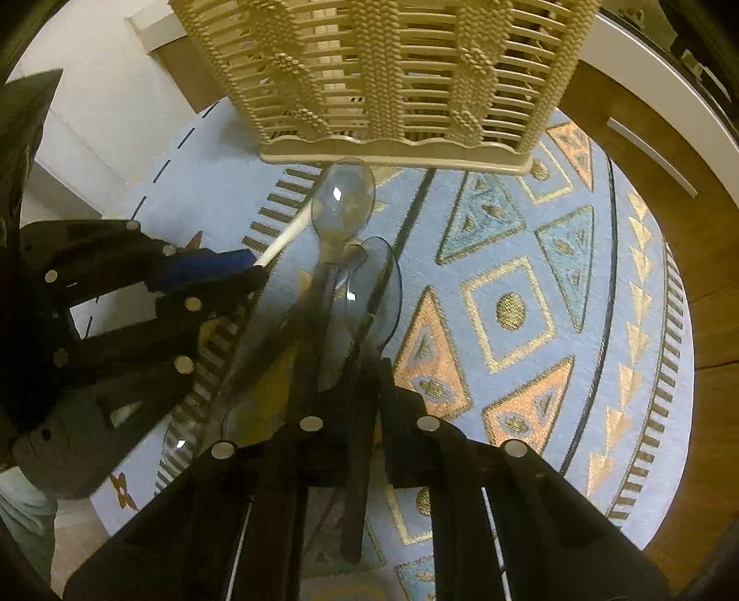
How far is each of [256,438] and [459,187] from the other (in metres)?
0.180

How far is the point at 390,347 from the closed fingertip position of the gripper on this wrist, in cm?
1.8

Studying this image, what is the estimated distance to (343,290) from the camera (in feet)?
0.473

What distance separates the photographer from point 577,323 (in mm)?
125

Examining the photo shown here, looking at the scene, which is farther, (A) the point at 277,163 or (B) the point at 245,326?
(A) the point at 277,163

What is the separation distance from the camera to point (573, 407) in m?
0.114

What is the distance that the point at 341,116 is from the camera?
0.422 feet

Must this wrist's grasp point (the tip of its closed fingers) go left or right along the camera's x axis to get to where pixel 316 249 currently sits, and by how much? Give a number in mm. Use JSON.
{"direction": "left", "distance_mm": 29}

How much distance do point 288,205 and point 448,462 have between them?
15.6cm

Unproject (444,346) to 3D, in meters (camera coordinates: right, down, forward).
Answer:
(0.036, 0.022, 0.132)

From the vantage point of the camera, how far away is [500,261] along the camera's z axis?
0.453 ft

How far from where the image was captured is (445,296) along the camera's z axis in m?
0.137

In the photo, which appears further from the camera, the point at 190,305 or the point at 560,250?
the point at 560,250

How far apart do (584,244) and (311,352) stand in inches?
6.76

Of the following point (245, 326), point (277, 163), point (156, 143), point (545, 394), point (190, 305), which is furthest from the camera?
point (156, 143)

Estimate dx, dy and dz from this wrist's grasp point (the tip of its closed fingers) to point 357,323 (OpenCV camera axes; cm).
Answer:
(-0.6, -2.5, 1.0)

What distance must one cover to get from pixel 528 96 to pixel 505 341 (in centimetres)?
12.5

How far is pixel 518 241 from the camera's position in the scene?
0.458 ft

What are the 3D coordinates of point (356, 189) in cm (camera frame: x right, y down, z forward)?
(-0.7, -6.6, 15.9)

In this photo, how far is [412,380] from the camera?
0.129 meters

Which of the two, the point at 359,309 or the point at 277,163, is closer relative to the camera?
the point at 359,309

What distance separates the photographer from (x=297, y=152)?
0.537 ft

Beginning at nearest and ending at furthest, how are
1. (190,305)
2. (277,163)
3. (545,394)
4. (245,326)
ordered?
(190,305) → (545,394) → (245,326) → (277,163)

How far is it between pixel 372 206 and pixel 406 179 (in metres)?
0.028

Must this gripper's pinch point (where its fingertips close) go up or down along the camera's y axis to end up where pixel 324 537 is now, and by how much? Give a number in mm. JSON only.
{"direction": "down", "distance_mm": 91}

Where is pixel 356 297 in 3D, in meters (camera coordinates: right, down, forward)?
(-0.006, -0.002, 0.142)

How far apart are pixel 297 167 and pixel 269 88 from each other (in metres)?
0.063
